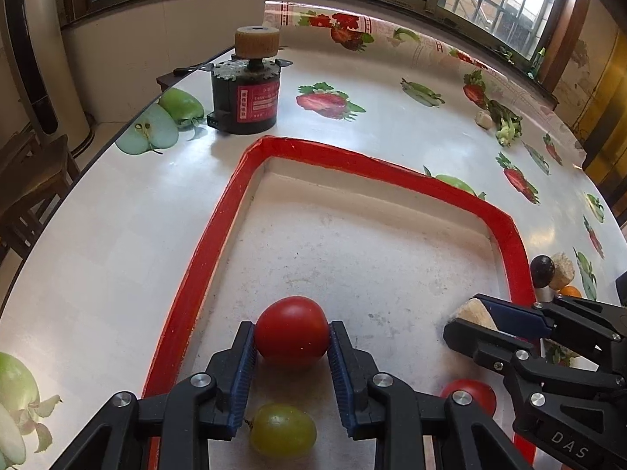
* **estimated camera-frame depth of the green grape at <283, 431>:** 89 mm.
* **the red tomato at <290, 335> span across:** 31 mm.
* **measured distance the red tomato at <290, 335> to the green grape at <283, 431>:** 40 mm.
